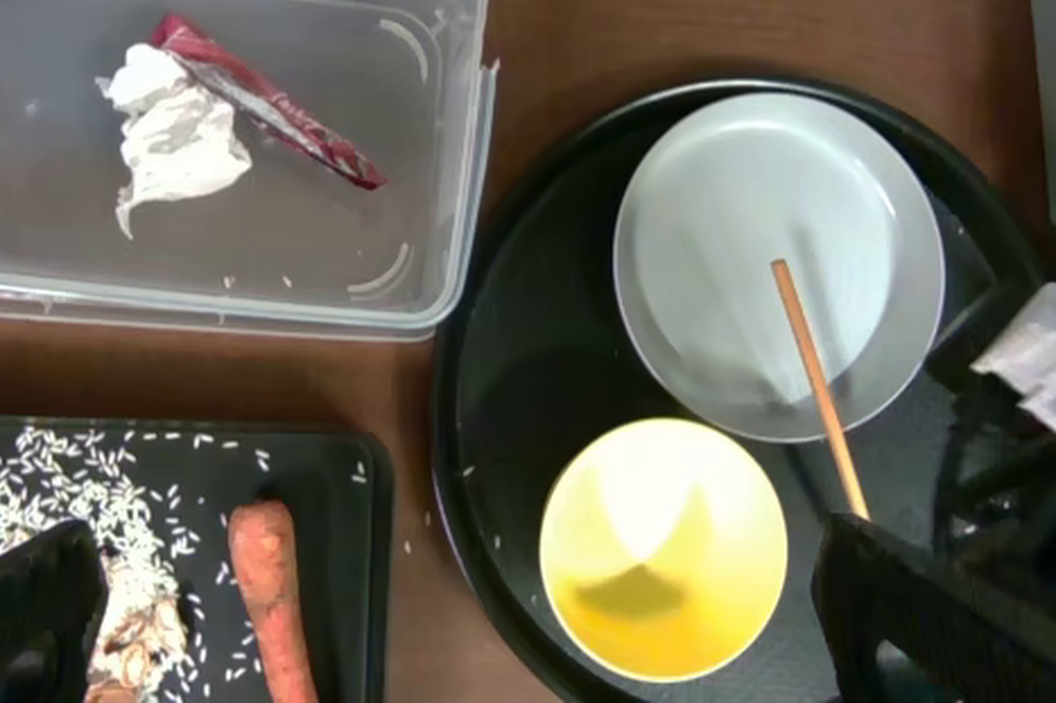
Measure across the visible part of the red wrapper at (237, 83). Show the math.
Actual size ≈ 13.1 cm
Opposite edges: (159, 25), (374, 186)
Size in pixels = sqrt((374 - 159)^2 + (186 - 25)^2) = 269 px
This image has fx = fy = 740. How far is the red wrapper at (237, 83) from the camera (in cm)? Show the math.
Depth = focal length * actual size / size in pixels = 740 * 13.1 / 269 = 36.0 cm
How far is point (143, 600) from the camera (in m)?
0.352
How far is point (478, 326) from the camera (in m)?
0.388
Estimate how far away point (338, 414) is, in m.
0.377
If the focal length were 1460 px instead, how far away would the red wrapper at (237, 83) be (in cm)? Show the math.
Depth = focal length * actual size / size in pixels = 1460 * 13.1 / 269 = 71.1 cm
